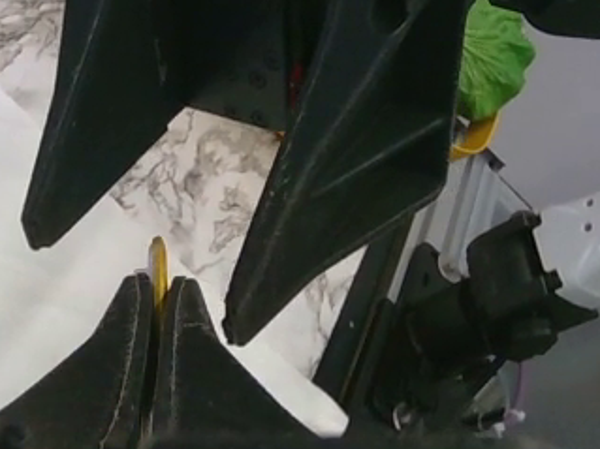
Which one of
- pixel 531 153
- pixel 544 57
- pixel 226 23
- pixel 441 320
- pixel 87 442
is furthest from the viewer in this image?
pixel 531 153

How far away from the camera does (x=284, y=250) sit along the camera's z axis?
0.170 meters

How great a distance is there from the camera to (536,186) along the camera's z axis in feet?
2.918

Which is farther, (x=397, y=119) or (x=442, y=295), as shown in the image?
(x=442, y=295)

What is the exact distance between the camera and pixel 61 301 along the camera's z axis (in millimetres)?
429

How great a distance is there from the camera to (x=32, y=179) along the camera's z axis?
0.626 ft

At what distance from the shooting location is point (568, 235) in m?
0.526

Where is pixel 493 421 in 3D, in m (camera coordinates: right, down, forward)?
(0.160, 0.165, 0.652)

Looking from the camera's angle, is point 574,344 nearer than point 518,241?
No

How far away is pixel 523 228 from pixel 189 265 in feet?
0.792

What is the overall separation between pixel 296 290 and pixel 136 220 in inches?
13.24

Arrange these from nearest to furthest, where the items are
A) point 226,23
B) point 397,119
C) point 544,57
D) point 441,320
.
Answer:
point 397,119
point 226,23
point 441,320
point 544,57

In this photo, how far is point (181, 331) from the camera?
10.9cm

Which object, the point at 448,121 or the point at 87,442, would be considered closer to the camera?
the point at 87,442

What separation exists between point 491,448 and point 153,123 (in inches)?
8.06

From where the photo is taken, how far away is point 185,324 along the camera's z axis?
0.112m

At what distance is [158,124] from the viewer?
232 mm

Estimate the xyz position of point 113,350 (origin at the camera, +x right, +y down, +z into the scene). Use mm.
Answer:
(-26, 17, 100)

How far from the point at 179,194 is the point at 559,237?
0.266 metres

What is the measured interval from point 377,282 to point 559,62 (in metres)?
0.322

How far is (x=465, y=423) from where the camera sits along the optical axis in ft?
2.049

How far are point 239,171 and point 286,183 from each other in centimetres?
43.2

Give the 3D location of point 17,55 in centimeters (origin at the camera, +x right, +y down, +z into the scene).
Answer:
(-19.9, -12.0, 49.5)
